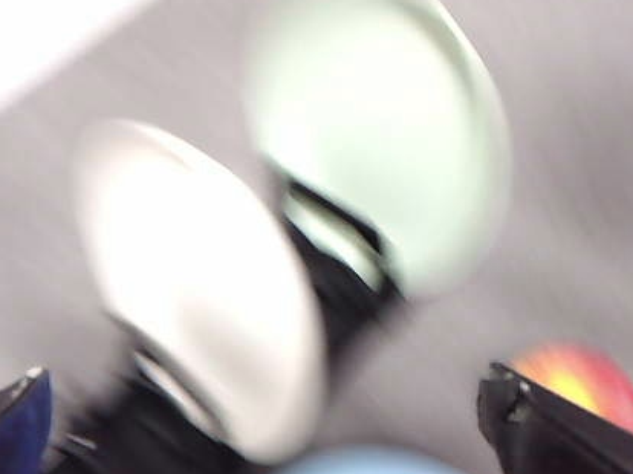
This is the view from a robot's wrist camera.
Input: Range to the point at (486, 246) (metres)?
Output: around 0.528 metres
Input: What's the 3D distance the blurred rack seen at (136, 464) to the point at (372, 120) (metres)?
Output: around 0.411 metres
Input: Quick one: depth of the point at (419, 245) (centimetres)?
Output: around 48.6 centimetres
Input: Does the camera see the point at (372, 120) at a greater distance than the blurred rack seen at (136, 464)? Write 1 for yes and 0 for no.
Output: 1
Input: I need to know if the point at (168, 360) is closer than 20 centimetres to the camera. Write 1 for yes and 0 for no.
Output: 0
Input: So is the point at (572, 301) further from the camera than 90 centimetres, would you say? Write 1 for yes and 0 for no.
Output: 0
